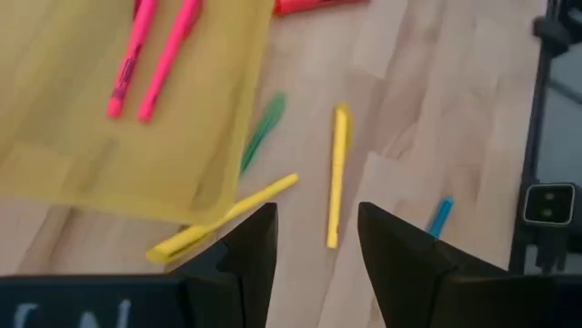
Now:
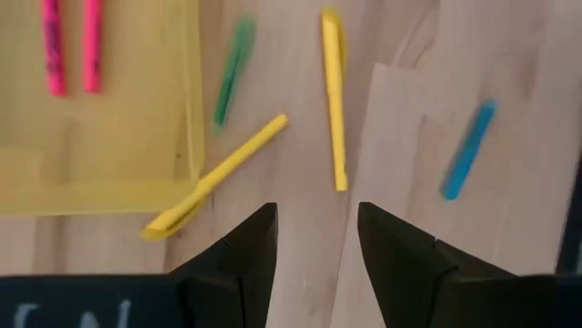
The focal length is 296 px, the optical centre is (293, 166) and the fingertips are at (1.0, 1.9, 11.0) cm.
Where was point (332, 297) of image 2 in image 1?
out of view
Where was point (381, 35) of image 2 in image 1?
[376, 132]
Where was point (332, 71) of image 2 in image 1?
[339, 149]
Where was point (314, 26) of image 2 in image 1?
[328, 116]
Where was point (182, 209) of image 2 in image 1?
[191, 237]
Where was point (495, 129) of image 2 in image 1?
[452, 219]
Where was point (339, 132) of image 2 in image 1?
[337, 196]
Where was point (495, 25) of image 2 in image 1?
[453, 144]
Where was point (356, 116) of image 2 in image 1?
[351, 188]
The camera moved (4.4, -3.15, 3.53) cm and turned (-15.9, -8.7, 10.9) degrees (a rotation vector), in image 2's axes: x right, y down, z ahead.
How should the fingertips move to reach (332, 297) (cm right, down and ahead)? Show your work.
In image 1: out of view, so can't triangulate
Estimated depth: about 24.2 cm
Right of the camera = (x - centre x) * depth / focal length = (332 - 293) * 24.2 / 296 = 3.2 cm
Down from the camera = (y - centre y) * depth / focal length = (297 - 166) * 24.2 / 296 = 10.7 cm
From the fingertips = (right, down, depth) - fingertips = (3.2, 10.7, 24.2) - (1.0, 1.9, 11.0) = (2.2, 8.8, 13.2) cm
Between the fingers? no
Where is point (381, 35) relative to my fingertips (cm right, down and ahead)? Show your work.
In image 1: (376, 132)
Lens distortion: small
With the camera's turn undone = (376, 132) rotated by (15.9, 8.7, -10.9) degrees = (419, 17)
Disparity in x = 419 - 381 = 38 px
Pixels from centre = 419 - 293 = 126 px
Depth = (focal length * move right - pixels from centre * move ahead) / disparity = (296 * 4.4 - 126 * 3.53) / 38 = (1302.4 - 444.78) / 38 = 857.62 / 38 = 22.6 cm
Right of the camera = (x - centre x) * depth / focal length = (381 - 293) * 22.6 / 296 = 6.7 cm
Down from the camera = (y - centre y) * depth / focal length = (35 - 166) * 22.6 / 296 = -10.0 cm
From the fingertips = (right, down, depth) - fingertips = (6.7, -10.0, 22.6) - (1.0, 1.9, 11.0) = (5.7, -11.9, 11.6) cm
Between the fingers? no
